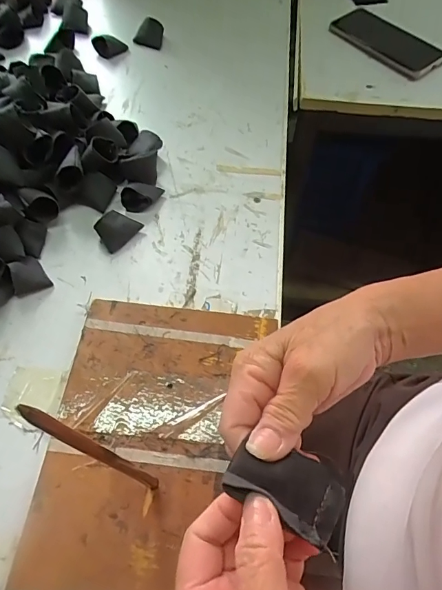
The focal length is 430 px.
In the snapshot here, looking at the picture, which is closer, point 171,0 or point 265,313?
point 265,313

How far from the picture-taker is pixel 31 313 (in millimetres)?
414

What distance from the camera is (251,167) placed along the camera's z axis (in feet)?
1.670

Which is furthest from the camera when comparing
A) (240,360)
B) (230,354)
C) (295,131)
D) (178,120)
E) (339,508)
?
(295,131)

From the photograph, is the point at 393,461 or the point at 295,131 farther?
the point at 295,131

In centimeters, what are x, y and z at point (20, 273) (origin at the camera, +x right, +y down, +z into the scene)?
(-19.4, -2.1, 41.4)

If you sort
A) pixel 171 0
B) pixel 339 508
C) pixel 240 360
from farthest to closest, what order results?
pixel 171 0 → pixel 240 360 → pixel 339 508

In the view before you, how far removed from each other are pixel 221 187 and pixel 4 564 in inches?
15.91

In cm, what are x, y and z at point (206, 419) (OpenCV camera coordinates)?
(-1.2, 10.2, 35.1)

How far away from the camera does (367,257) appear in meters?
1.051

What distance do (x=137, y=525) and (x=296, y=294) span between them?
847 millimetres

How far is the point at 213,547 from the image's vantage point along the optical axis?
19.8 cm

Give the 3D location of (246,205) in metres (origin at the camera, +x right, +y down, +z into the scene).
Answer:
(0.028, -0.101, 0.483)

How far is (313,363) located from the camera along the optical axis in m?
0.220

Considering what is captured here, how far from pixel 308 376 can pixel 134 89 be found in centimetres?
50.7

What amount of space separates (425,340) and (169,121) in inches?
16.54

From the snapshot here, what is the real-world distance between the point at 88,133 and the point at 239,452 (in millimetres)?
415

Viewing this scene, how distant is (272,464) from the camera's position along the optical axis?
0.689 ft

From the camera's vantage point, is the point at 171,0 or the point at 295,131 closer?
the point at 171,0

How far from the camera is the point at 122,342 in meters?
0.386

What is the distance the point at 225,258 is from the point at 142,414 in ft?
0.585

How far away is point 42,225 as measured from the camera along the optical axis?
442 millimetres

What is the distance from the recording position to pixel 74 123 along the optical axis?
46.7cm
